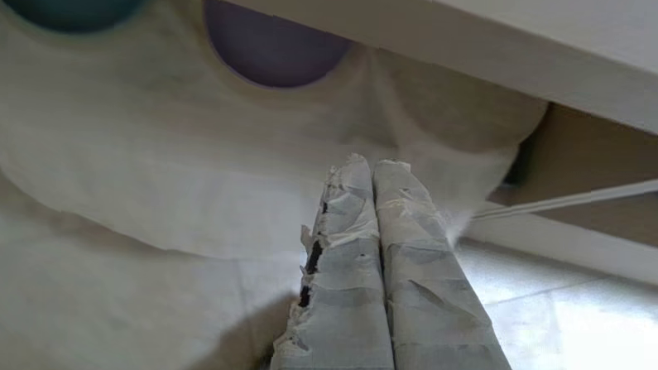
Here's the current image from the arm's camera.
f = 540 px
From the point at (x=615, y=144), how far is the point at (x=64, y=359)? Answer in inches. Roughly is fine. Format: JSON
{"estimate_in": 41}
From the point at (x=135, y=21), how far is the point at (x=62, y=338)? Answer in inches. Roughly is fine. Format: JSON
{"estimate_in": 27}
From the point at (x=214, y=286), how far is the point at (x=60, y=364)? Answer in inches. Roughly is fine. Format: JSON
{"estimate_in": 13}
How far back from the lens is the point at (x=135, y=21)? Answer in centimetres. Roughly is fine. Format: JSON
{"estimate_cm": 71}
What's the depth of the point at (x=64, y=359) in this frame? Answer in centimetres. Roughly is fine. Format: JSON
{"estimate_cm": 105}
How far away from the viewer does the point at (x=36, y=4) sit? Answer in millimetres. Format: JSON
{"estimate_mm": 666}
